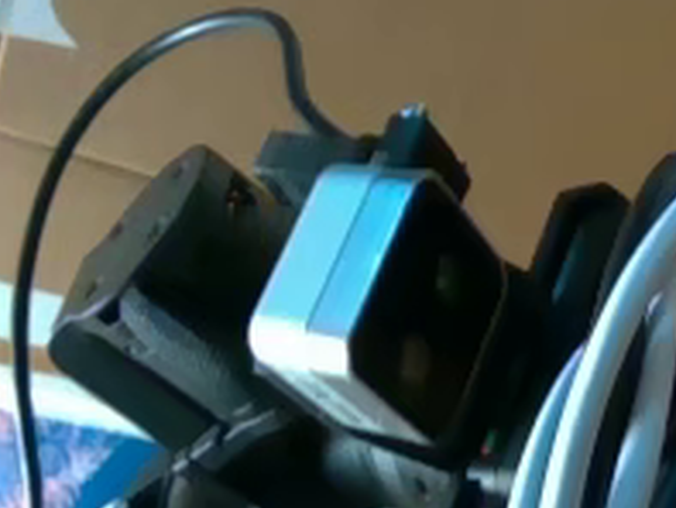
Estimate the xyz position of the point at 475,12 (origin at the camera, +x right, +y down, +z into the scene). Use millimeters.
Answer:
(121, -209, 970)

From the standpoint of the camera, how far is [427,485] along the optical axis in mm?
280

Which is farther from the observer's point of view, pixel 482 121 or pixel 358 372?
pixel 482 121

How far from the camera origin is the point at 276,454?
1.066 ft

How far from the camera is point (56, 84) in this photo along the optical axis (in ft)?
3.254

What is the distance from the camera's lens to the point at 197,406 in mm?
316

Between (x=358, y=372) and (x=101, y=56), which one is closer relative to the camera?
(x=358, y=372)

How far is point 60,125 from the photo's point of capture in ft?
3.278

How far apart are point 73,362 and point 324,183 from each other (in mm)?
126

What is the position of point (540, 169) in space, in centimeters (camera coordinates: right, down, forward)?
(18.4, -7.6, 99.7)

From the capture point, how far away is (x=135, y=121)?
996 millimetres

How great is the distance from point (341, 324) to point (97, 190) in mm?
838

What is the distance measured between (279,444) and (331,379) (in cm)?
12.4

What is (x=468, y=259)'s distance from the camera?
0.728 ft

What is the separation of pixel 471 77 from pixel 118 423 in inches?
17.67

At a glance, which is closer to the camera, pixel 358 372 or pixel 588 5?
pixel 358 372

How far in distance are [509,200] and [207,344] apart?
73.9cm

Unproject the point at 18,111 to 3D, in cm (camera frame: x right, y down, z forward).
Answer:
(-26.1, -11.7, 99.7)

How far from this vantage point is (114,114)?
995 mm

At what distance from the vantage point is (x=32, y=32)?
0.984 metres

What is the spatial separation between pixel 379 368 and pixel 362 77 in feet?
2.623
